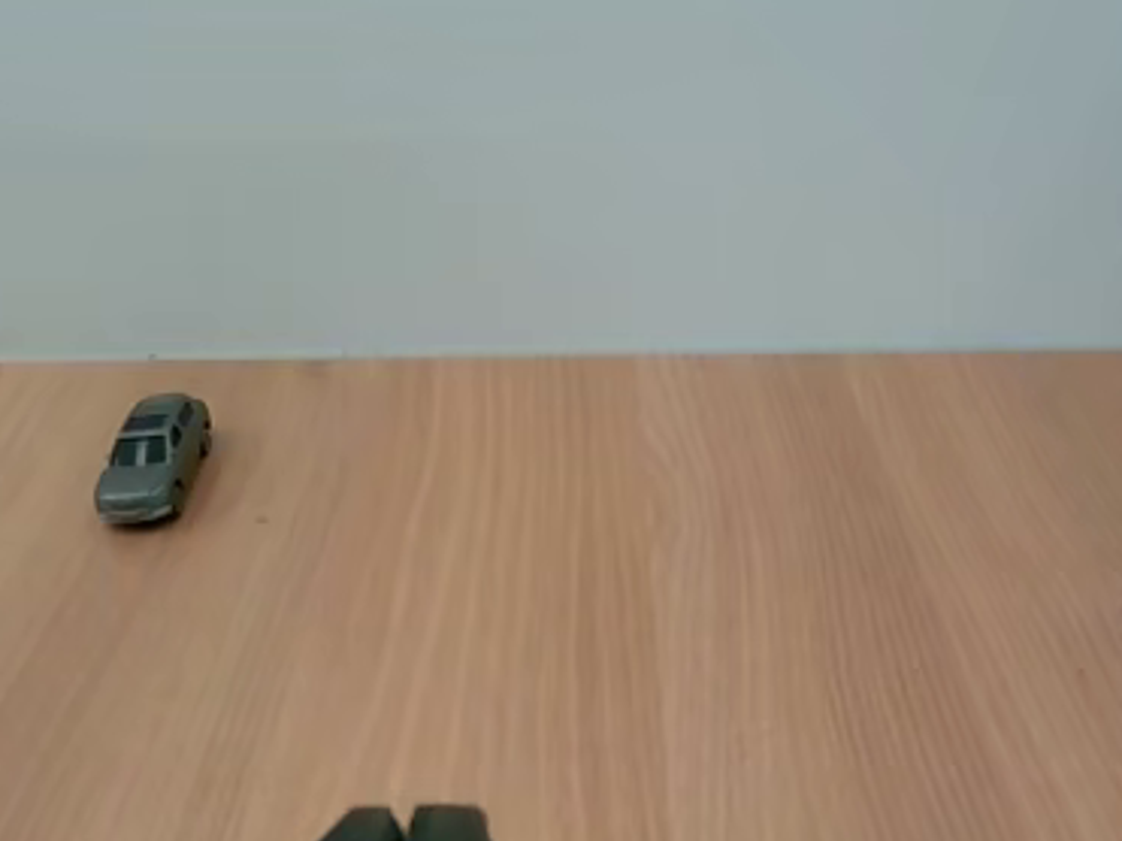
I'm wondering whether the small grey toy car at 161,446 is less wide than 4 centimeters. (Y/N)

Y

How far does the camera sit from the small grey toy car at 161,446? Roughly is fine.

Roughly 40 centimeters from the viewpoint.

